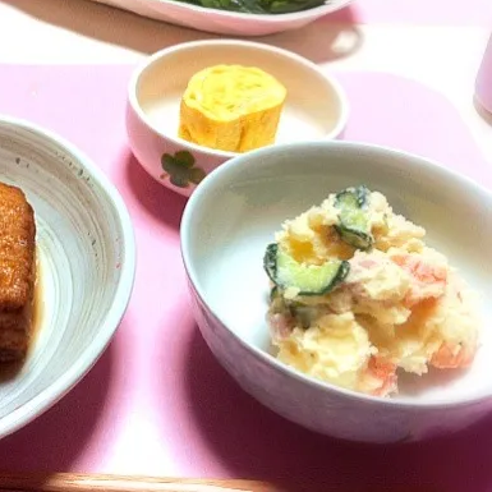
**Any idea how far the spot at pixel (137, 193) is from the cucumber slice at pixel (303, 272)? [m] Leave out the unit.**
0.125

**From the camera's point of view, is the small white bowl at pixel (173, 78) or the cucumber slice at pixel (303, 272) farther away?**
small white bowl

**Along the viewing direction, how far away is the spot at pixel (76, 185)? [m] Leave out the unit.**
0.482

**From this vantage point, how far off is the spot at pixel (377, 76)? [m] Leave out the unit.**
0.612

**How far does the camera sit from the spot at pixel (358, 315)? [m] Leave out the unit.**
0.412

**Quick one: depth of the spot at pixel (137, 193)? [m] Leave out the unit.**
0.530

